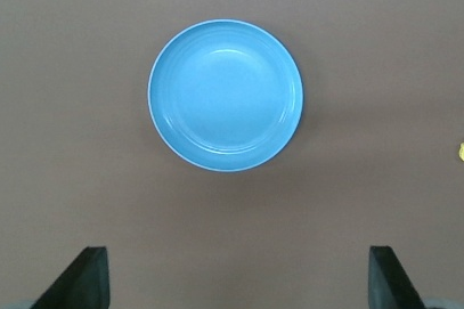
Compute the distance between the fingertips and the blue plate at (225, 87). Measure in inches. Tell me briefly.
=> The gap is 16.7 inches.
